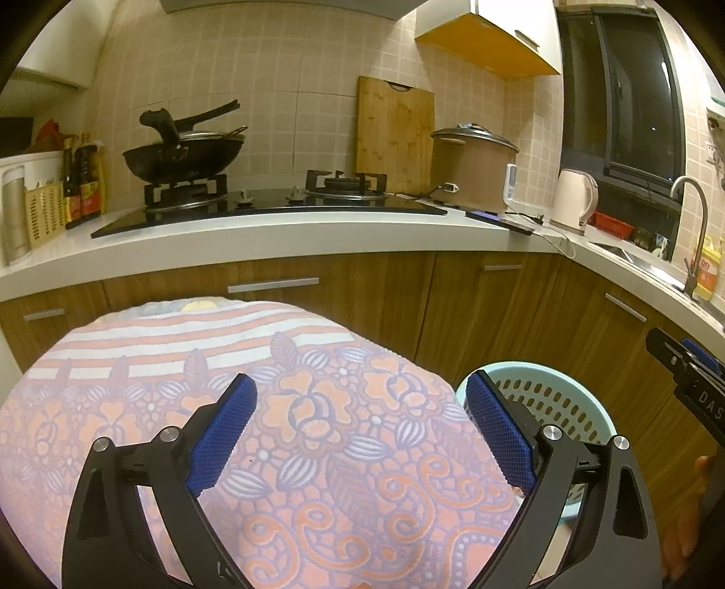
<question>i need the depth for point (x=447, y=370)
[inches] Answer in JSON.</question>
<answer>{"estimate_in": 27.4}</answer>
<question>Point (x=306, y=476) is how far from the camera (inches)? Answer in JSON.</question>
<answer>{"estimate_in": 6.7}</answer>
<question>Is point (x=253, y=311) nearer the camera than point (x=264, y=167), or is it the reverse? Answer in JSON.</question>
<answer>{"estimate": "point (x=253, y=311)"}</answer>
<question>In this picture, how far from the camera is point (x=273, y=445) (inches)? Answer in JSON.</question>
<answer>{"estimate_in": 7.5}</answer>
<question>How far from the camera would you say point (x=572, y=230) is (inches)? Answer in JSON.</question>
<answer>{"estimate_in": 31.2}</answer>
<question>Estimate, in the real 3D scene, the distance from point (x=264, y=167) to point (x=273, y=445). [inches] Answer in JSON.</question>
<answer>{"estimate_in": 34.4}</answer>
